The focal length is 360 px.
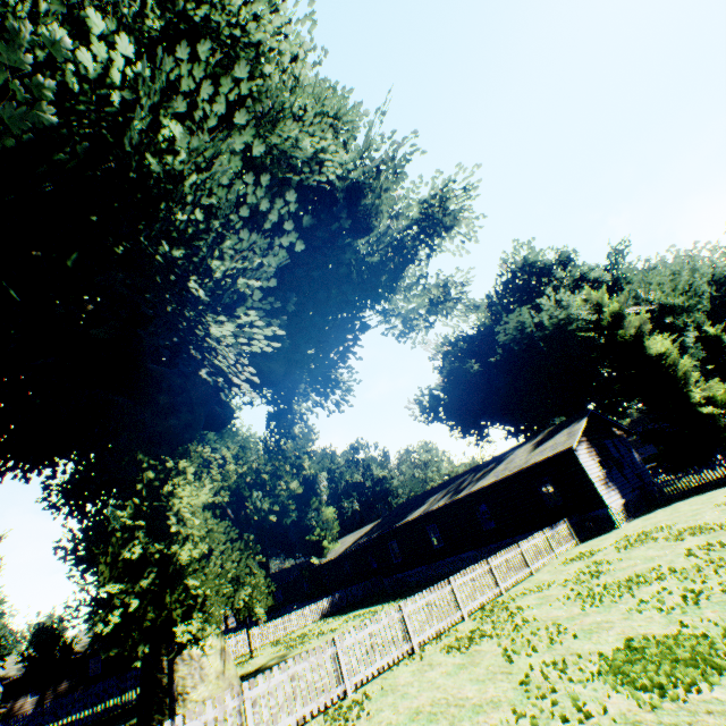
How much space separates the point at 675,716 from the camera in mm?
4266

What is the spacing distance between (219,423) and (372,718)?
683 inches

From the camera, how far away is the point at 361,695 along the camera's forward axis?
29.1 feet

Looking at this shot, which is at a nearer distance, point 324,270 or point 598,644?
point 598,644

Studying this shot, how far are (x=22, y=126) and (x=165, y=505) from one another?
9923 millimetres

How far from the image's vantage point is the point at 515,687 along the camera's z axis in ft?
20.7

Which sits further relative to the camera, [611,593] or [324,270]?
[324,270]

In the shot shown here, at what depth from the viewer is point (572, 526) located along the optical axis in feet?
64.0

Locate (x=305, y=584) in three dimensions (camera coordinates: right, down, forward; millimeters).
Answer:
(-7654, 29630, 48500)

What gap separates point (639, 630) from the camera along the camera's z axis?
6777 millimetres

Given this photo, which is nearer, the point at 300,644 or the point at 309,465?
the point at 300,644

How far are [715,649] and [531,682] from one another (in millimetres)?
2817

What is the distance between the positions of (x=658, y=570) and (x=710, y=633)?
5.02 meters

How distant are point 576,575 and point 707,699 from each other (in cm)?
944

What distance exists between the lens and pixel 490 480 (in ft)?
78.1

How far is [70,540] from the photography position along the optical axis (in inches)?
366

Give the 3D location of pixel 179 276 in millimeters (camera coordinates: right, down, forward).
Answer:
(-6782, -3212, 13438)

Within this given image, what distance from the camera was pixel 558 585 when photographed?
1212 cm

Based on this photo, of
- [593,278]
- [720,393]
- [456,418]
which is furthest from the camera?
[593,278]

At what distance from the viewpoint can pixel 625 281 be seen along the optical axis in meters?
43.0

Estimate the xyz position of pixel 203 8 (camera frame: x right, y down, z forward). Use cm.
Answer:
(-575, -1279, 1310)

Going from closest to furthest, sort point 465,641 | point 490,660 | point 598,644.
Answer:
point 598,644
point 490,660
point 465,641

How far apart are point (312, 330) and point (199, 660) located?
15.3 m
